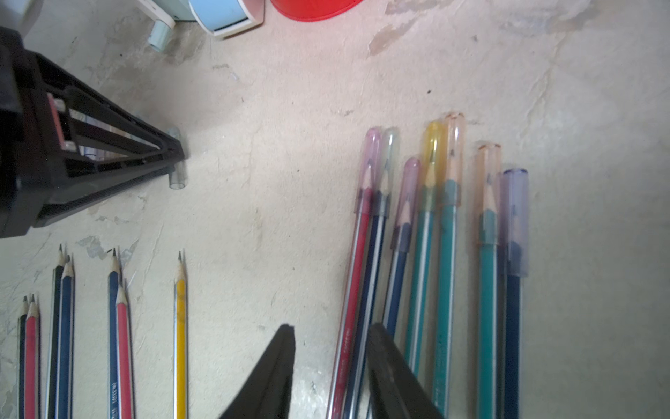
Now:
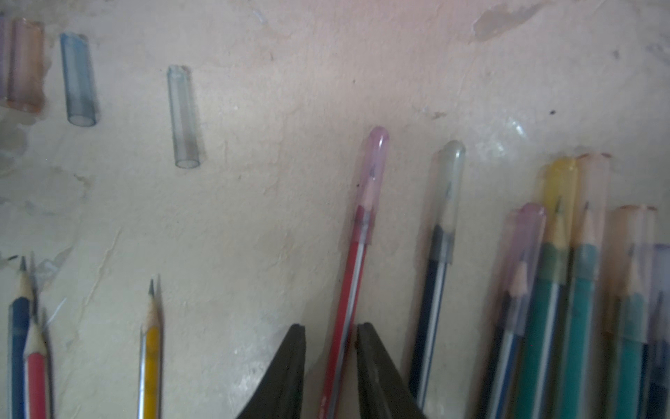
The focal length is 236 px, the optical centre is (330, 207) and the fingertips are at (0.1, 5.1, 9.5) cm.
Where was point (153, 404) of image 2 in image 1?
[182, 328]
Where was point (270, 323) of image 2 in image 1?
[248, 270]
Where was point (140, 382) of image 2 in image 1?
[174, 314]
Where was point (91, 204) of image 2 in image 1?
[147, 212]
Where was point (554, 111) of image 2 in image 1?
[430, 91]
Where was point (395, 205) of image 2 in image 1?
[323, 179]
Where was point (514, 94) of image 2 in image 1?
[400, 85]
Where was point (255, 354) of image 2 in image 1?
[240, 292]
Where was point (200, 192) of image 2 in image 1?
[205, 193]
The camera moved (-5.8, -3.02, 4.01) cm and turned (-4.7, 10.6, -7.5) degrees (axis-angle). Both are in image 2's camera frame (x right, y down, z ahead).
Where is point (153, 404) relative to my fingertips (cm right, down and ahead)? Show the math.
Same point in image 1: (182, 328)
Lens distortion: small
With the camera's turn undone = (182, 328) rotated by (4.7, -10.6, 7.5) degrees = (104, 296)
Disparity in y = 296 − 404 = -108 px
Pixels from centre = 296 − 207 = 89 px
Depth = (focal length × move down − pixels from centre × move ahead) / disparity = (236 × (-3.02) − 89 × 4.01) / (-108) = (-712.72 − 356.89) / (-108) = -1069.61 / (-108) = 9.9 cm
Right of the camera ≈ -7.5 cm
Down from the camera ≈ 7.7 cm
Offset = (right, down, depth) − fingertips = (-7.5, 7.7, 9.9) − (0.1, 5.1, 9.5) = (-7.6, 2.6, 0.4) cm
Between the fingers? no
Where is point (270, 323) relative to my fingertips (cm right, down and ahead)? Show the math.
Same point in image 1: (248, 270)
Lens distortion: small
With the camera's turn undone = (248, 270) rotated by (4.7, -10.6, 7.5) degrees = (190, 239)
Disparity in y = 239 − 323 = -84 px
Pixels from centre = 239 − 207 = 32 px
Depth = (focal length × move down − pixels from centre × move ahead) / disparity = (236 × (-3.02) − 32 × 4.01) / (-84) = (-712.72 − 128.32) / (-84) = -841.04 / (-84) = 10.0 cm
Right of the camera ≈ -2.6 cm
Down from the camera ≈ 4.6 cm
Offset = (right, down, depth) − fingertips = (-2.6, 4.6, 10.0) − (0.1, 5.1, 9.5) = (-2.7, -0.5, 0.5) cm
Between the fingers? maybe
